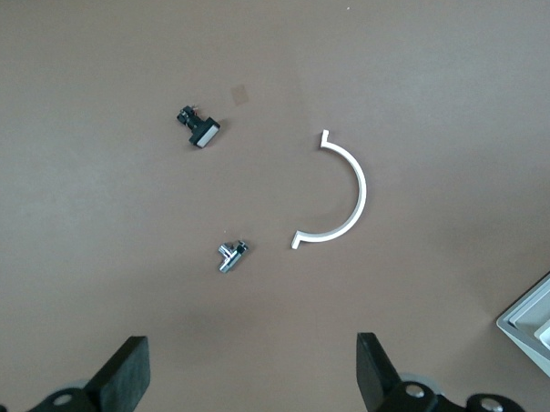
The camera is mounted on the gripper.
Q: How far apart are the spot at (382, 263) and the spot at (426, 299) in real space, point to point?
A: 9.7 cm
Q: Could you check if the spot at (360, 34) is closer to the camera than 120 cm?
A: yep
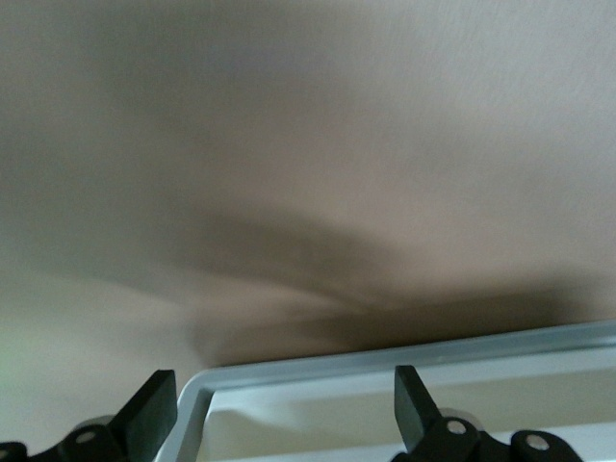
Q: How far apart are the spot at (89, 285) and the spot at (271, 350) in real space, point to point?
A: 11.1 cm
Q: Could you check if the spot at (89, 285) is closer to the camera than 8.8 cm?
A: nope
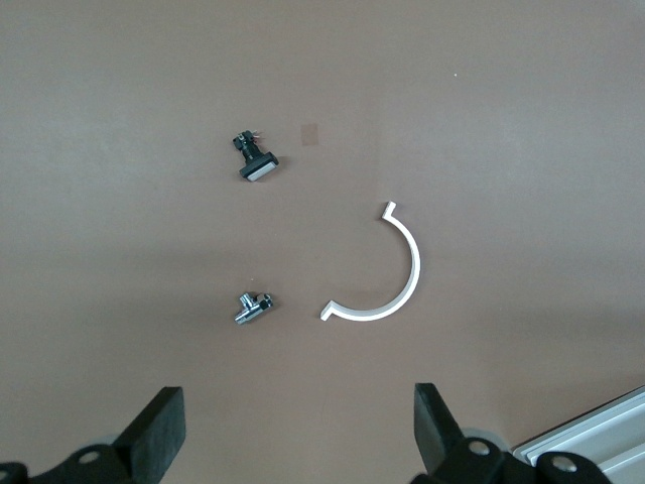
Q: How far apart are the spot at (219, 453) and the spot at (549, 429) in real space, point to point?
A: 51.1 cm
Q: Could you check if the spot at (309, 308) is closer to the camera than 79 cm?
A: yep
